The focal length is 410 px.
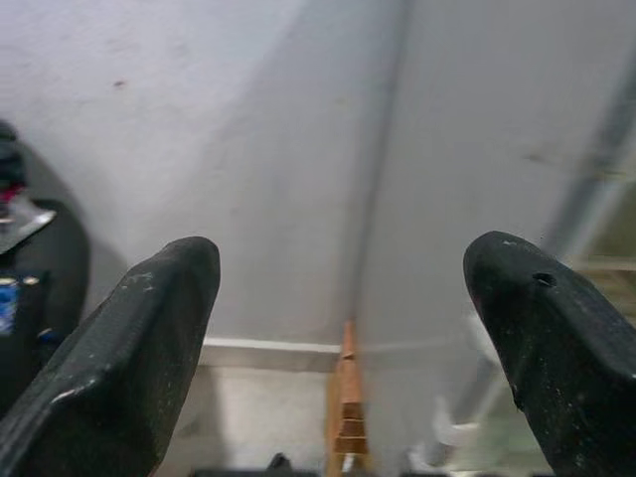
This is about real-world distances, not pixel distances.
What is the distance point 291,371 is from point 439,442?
637mm

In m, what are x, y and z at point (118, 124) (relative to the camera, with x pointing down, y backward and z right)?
(-0.184, -0.650, -0.324)

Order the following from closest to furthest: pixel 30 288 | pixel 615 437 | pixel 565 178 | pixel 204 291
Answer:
pixel 615 437 → pixel 204 291 → pixel 565 178 → pixel 30 288

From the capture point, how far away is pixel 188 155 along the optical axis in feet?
2.24

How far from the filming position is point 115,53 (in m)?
0.59

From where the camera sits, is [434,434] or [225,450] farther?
[225,450]

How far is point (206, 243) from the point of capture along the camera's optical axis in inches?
3.90

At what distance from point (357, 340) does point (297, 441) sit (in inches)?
10.66

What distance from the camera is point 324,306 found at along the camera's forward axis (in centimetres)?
88.1

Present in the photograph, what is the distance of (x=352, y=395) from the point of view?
0.75 metres

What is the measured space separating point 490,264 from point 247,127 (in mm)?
617

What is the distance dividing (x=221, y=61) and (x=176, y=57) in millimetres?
66

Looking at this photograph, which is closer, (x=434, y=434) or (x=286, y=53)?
(x=434, y=434)

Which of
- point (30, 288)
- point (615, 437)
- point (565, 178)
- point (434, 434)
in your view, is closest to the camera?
point (615, 437)

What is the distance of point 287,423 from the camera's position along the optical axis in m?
0.89

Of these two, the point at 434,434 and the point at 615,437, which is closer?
the point at 615,437

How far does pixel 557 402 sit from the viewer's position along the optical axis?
0.222 feet

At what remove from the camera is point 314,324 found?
2.983ft

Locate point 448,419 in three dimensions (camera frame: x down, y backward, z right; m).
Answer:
(0.163, -0.361, 0.116)

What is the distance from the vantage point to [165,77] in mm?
609

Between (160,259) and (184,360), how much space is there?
0.02m

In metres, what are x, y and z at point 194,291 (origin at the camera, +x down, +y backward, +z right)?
(0.011, -0.083, -0.026)

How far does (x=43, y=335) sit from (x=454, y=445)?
460mm
